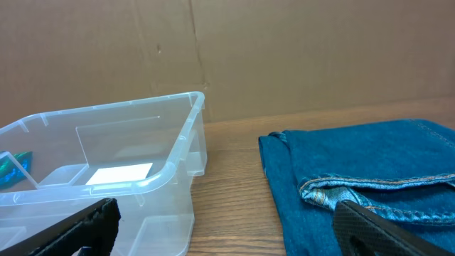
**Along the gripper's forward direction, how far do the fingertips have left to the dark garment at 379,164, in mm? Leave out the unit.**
193

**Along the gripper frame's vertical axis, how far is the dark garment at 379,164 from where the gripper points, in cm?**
down 10.5

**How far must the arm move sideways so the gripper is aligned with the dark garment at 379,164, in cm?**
right 21.0

